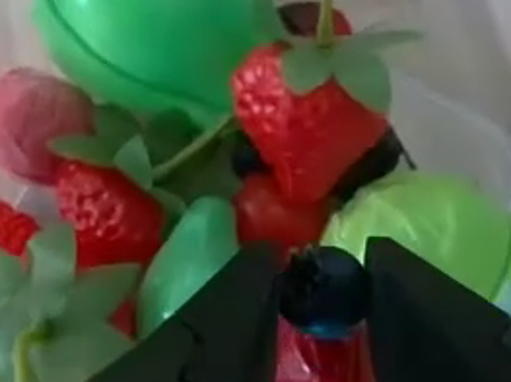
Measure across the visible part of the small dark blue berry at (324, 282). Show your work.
True span ≈ 1.4 cm
Edges: (324, 247), (324, 338)
Span in pixels = 338 - 247 = 91 px
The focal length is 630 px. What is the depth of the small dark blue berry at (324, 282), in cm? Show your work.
Depth = focal length × true span / span in pixels = 630 × 1.4 / 91 = 9.7 cm
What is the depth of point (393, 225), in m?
0.124
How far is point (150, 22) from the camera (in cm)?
12.8
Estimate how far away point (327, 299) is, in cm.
9.3
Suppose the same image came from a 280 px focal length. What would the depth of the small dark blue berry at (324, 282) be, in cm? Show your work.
Depth = focal length × true span / span in pixels = 280 × 1.4 / 91 = 4.3 cm
